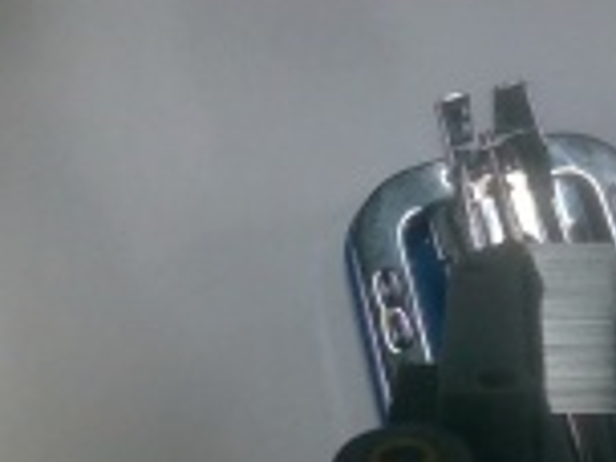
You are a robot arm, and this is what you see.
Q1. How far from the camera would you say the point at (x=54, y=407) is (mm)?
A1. 172

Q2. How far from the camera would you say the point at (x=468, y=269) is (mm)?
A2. 95

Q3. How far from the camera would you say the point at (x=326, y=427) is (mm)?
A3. 159

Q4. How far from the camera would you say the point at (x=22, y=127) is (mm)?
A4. 204

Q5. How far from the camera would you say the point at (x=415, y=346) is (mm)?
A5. 137

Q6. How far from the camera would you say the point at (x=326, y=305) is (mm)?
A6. 169

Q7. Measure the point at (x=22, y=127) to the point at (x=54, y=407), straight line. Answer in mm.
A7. 64

